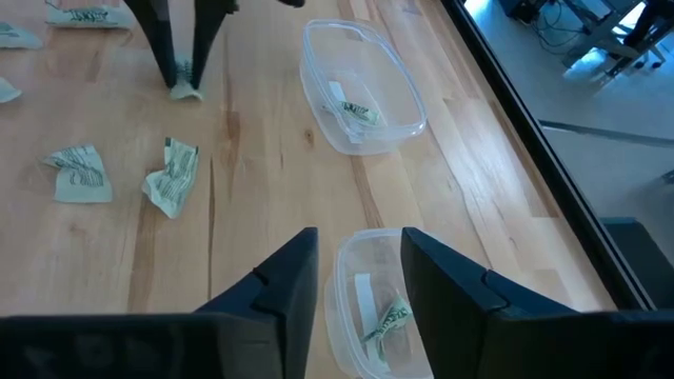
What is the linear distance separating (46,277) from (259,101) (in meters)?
0.20

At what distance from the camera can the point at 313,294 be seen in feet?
0.30

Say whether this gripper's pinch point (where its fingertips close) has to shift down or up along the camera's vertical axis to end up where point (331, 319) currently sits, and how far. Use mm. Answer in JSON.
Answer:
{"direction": "down", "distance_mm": 69}

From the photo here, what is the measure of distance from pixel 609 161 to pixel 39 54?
2.83 m

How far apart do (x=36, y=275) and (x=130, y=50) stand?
0.662ft

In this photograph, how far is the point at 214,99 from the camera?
0.30 metres

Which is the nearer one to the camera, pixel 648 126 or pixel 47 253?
pixel 47 253

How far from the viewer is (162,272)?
0.21 metres

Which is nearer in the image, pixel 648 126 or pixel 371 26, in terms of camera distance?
pixel 371 26

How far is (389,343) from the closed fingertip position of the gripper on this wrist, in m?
0.15

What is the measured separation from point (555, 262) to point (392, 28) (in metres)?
0.35

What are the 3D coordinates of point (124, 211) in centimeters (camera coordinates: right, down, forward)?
(-13.6, 1.6, 22.1)

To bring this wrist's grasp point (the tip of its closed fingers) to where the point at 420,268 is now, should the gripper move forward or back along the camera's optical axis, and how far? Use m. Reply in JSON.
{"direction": "back", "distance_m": 0.021}

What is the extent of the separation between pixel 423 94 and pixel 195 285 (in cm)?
32.3

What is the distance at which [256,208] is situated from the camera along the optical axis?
9.98 inches

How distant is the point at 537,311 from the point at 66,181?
0.844 ft

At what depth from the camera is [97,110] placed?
25.5 cm

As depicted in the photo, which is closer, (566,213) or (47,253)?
(47,253)

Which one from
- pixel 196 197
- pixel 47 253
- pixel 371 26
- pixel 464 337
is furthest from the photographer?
pixel 371 26

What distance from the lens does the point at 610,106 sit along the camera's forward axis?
2.68m

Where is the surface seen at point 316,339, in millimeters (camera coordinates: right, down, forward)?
(-12, 96, 216)

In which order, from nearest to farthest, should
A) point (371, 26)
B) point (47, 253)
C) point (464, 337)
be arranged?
point (464, 337) → point (47, 253) → point (371, 26)

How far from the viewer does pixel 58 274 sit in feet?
0.63

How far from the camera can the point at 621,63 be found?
3068 millimetres

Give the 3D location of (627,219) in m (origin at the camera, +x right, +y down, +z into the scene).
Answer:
(1.652, 0.184, 1.917)

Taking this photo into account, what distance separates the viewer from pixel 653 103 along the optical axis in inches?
117.11

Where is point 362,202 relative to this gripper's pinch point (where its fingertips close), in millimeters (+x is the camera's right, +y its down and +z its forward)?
(13, -5, 180)
